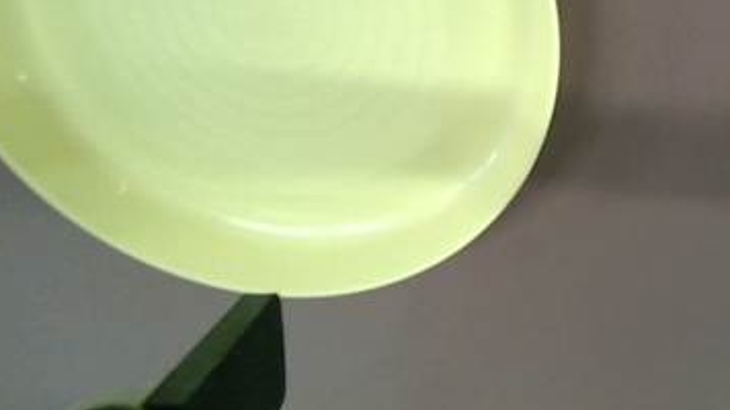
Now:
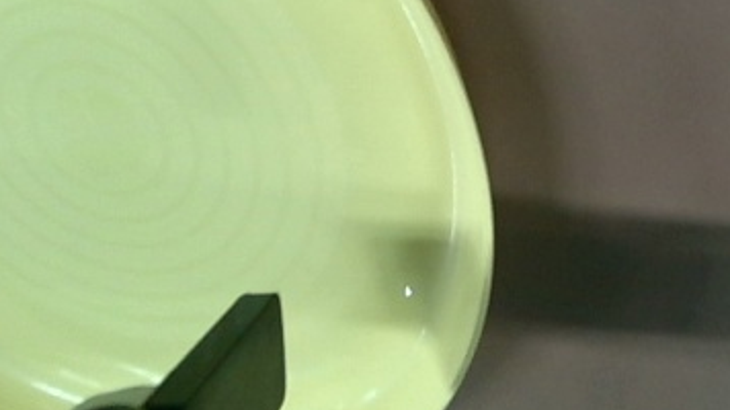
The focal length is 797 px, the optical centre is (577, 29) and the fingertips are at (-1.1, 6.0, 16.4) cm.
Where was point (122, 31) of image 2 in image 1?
out of view
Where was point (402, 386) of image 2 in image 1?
[465, 213]
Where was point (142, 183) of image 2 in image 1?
[299, 65]
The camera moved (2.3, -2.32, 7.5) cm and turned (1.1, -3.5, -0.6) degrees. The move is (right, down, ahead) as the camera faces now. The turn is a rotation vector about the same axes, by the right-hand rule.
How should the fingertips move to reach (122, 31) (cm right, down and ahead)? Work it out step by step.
Match in image 1: out of view, so can't triangulate
Depth by eye ≈ 15.4 cm
Right of the camera = (x - centre x) · depth / focal length = (122 - 577) · 15.4 / 797 = -8.8 cm
Down from the camera = (y - centre y) · depth / focal length = (31 - 29) · 15.4 / 797 = 0.0 cm
From the fingertips = (right, down, depth) - fingertips = (-8.8, 0.0, 15.4) - (-1.1, 6.0, 16.4) = (-7.7, -6.0, -1.0) cm
Between the fingers? no
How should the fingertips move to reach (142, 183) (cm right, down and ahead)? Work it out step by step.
Match in image 1: (299, 65)
Lens distortion: small
Without the rotation = (299, 65) rotated by (-1.1, 3.5, 0.6) degrees = (352, 77)
Shift in x = 352 - 142 = 210 px
Pixels from centre = 352 - 577 = -225 px
Depth = (focal length · move right - pixels from centre · move ahead) / shift = (797 · 2.3 - (-225) · 7.5) / 210 = (1833.1 - (-1687.5)) / 210 = 3520.6 / 210 = 16.8 cm
Right of the camera = (x - centre x) · depth / focal length = (142 - 577) · 16.8 / 797 = -9.2 cm
Down from the camera = (y - centre y) · depth / focal length = (183 - 29) · 16.8 / 797 = 3.2 cm
From the fingertips = (right, down, depth) - fingertips = (-9.2, 3.2, 16.8) - (-1.1, 6.0, 16.4) = (-8.1, -2.8, 0.4) cm
Between the fingers? no
